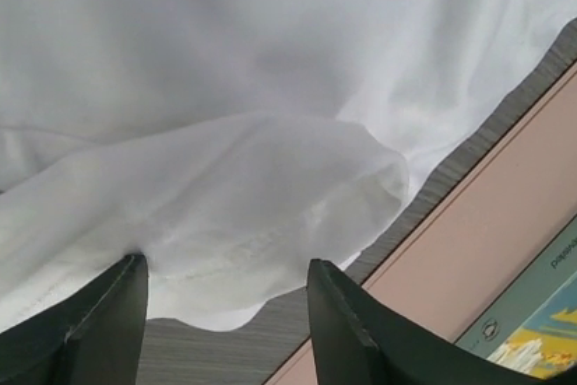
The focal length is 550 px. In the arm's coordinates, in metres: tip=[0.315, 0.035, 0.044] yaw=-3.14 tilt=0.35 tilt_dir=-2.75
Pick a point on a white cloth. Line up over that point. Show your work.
White cloth: pixel (57, 70)
Where the gripper would land: (222, 261)
Error right in the image: about -0.032 m
Error up in the image: about 0.051 m
Image right, in the arm's axes = (cos(yaw), sin(yaw)) = (cos(-3.14), sin(-3.14)) = (-1.000, -0.002)
Image up, in the arm's axes = (-sin(yaw), cos(yaw)) = (0.002, -1.000)
Move = error right * image right + error up * image up = -0.032 * (-1.000, -0.002) + 0.051 * (0.002, -1.000) = (0.032, -0.051) m
Target = tip + move = (0.315, 0.035) + (0.032, -0.051) = (0.347, -0.016) m
Distance to move = sqrt(0.032^2 + (-0.051)^2) = 0.060 m
Lined up before the move (within 0.02 m)? 0.060 >= 0.02, so no
